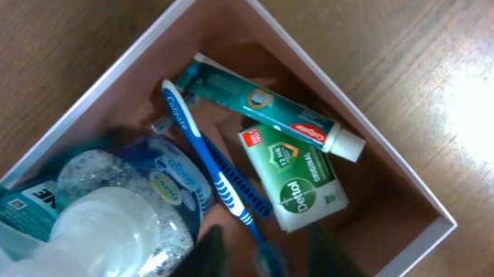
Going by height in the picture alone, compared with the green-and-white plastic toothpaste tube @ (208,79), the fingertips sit lower.
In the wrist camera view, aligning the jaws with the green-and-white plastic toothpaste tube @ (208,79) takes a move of 5 centimetres to the left and 1 centimetre up.
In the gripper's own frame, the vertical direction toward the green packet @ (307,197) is down.
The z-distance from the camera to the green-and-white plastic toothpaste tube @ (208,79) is 22 centimetres.
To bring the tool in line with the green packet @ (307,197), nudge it right.
